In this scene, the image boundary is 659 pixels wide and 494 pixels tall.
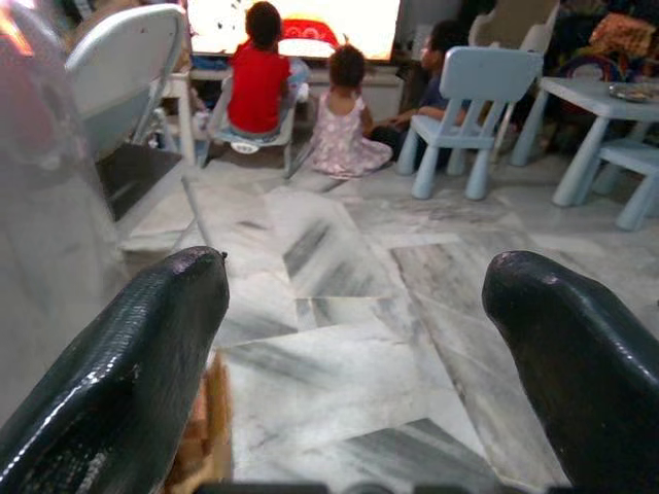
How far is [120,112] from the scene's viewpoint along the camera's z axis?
2.927ft

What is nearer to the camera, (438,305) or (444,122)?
(438,305)

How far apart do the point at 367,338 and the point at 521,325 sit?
109.6cm

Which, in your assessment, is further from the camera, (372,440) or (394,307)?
(394,307)

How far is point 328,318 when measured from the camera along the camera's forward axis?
1.206m

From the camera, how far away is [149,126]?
3.546 feet

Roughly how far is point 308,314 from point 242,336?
198 mm

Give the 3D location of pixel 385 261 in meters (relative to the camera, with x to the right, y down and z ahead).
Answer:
(0.187, 0.050, 1.451)

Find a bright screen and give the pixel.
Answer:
[300, 26]

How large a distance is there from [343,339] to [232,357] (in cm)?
29.9

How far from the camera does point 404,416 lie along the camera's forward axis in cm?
97.7

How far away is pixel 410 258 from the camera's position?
4.866ft

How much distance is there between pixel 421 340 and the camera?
1176 mm

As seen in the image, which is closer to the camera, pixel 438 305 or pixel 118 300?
pixel 118 300

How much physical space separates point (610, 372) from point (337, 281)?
4.206 feet

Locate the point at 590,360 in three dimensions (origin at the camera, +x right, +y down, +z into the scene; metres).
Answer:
(0.042, 0.018, 0.067)

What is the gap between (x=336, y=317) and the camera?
47.76 inches

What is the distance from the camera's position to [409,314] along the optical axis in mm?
1252
